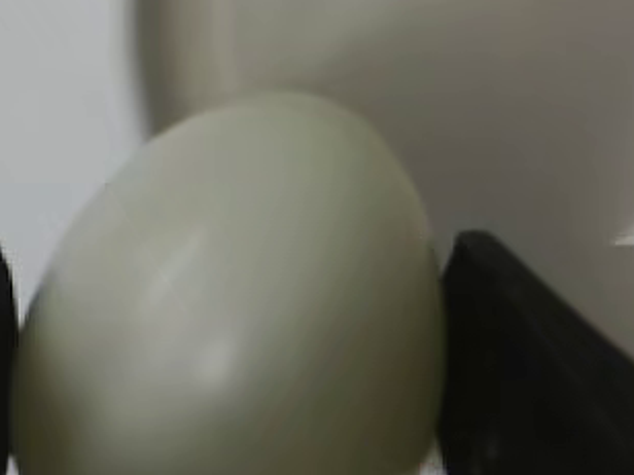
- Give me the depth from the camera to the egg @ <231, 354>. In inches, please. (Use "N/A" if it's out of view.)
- 4.0 inches
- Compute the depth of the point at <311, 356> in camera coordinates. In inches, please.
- 4.0 inches
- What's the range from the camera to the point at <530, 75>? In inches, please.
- 7.7 inches
